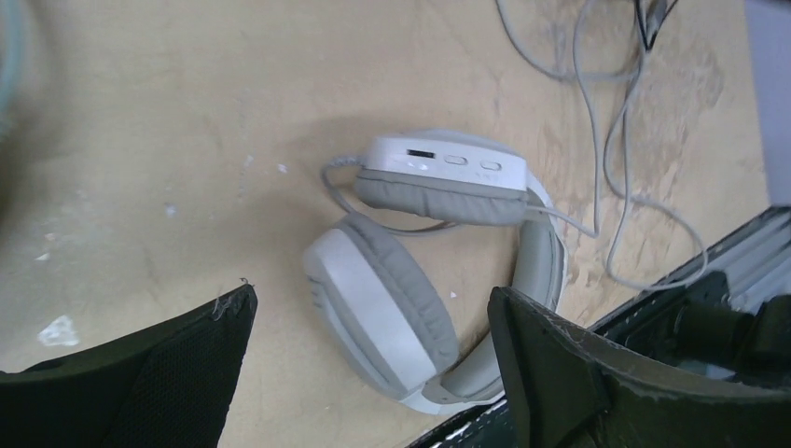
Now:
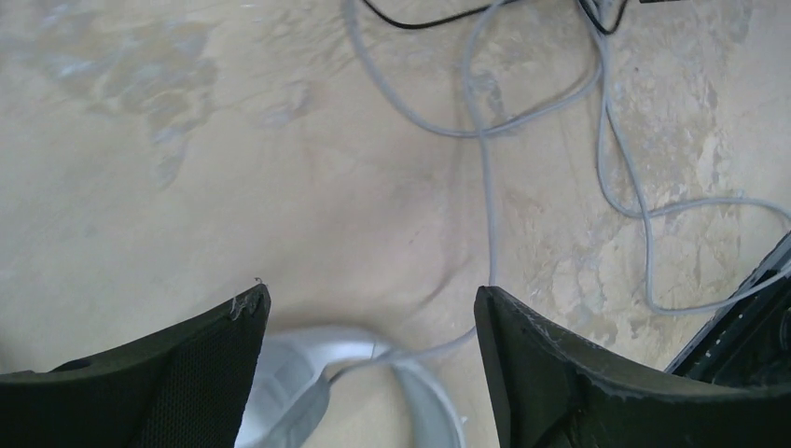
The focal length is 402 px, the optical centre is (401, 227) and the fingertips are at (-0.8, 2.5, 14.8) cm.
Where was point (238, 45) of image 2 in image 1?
out of view
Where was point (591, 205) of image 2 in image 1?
[593, 169]
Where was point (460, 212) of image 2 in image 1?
[508, 121]
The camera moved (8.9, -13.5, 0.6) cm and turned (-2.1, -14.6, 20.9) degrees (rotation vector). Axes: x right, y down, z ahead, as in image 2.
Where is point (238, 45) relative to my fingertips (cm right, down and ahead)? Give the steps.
Same point in image 1: out of view, so can't triangulate
Estimated depth ≈ 28.0 cm
Right of the camera ≈ -11.5 cm
Down from the camera ≈ -12.8 cm
Offset = (right, down, depth) - fingertips = (-11.5, -12.8, 28.0) - (-0.8, 2.5, 14.8) = (-10.7, -15.3, 13.2) cm
Between the fingers? no
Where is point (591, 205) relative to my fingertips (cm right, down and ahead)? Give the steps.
Same point in image 1: (593, 169)
Lens distortion: small
Corrected for the turn = (593, 169) rotated by (2.1, 14.6, -20.9) degrees = (695, 46)
Disparity in y = 46 - 205 = -159 px
Pixels from centre = 46 - 227 = -181 px
Depth = (focal length × move down - pixels from centre × move ahead) / disparity = (402 × (-13.5) - (-181) × 0.6) / (-159) = (-5427 - (-108.6)) / (-159) = -5318.4 / (-159) = 33.4 cm
Right of the camera ≈ 16.0 cm
Down from the camera ≈ -1.9 cm
Offset = (right, down, depth) - fingertips = (16.0, -1.9, 33.4) - (-0.8, 2.5, 14.8) = (16.8, -4.4, 18.6) cm
Between the fingers? no
